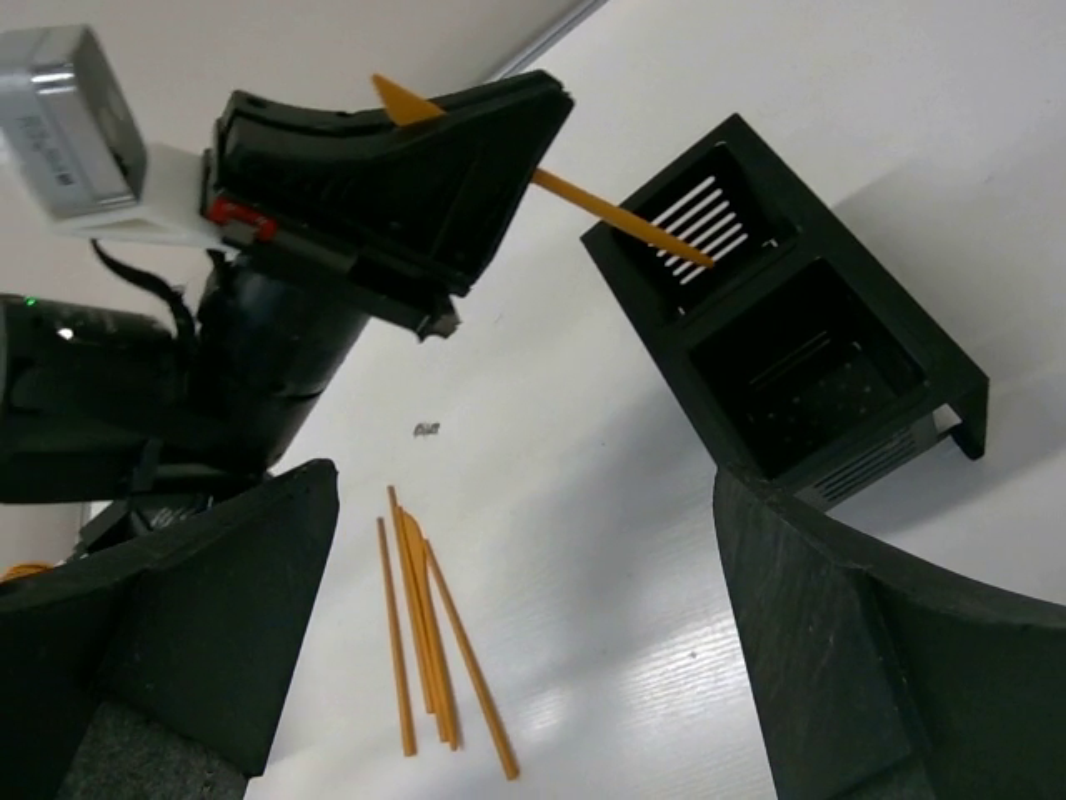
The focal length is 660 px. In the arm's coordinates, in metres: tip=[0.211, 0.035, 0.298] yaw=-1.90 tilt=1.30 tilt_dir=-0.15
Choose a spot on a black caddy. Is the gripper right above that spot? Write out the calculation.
Black caddy: pixel (758, 297)
Going straight down, the gripper lands at: (812, 582)
Gap right in the picture ≈ 0.020 m (as if seen from straight overhead; perspective puts the point's pixel left of the landing spot)
Gap up in the picture ≈ 0.118 m
Picture right, in the arm's axes = (cos(yaw), sin(yaw)) = (cos(-1.90), sin(-1.90)) = (-0.323, -0.946)
Picture up, in the arm's axes = (-sin(yaw), cos(yaw)) = (0.946, -0.323)
Move = gap right × picture right + gap up × picture up = 0.020 × (-0.323, -0.946) + 0.118 × (0.946, -0.323) = (0.105, -0.057) m
Target = tip + move = (0.211, 0.035) + (0.105, -0.057) = (0.316, -0.022) m
Length of the move = √(0.105² + (-0.057)²) = 0.119 m
Lined up (within 0.02 m)? 0.119 ≥ 0.02, so no
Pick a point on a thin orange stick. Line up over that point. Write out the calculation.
Thin orange stick: pixel (633, 220)
Going straight down, the gripper lands at: (812, 582)
Gap right in the picture ≈ -0.028 m
Gap up in the picture ≈ 0.162 m
Picture right, in the arm's axes = (cos(yaw), sin(yaw)) = (cos(-1.90), sin(-1.90)) = (-0.323, -0.946)
Picture up, in the arm's axes = (-sin(yaw), cos(yaw)) = (0.946, -0.323)
Move = gap right × picture right + gap up × picture up = -0.028 × (-0.323, -0.946) + 0.162 × (0.946, -0.323) = (0.162, -0.026) m
Target = tip + move = (0.211, 0.035) + (0.162, -0.026) = (0.373, 0.009) m
Length of the move = √(0.162² + (-0.026)²) = 0.164 m
Already lined up (within 0.02 m)? 0.164 ≥ 0.02, so no
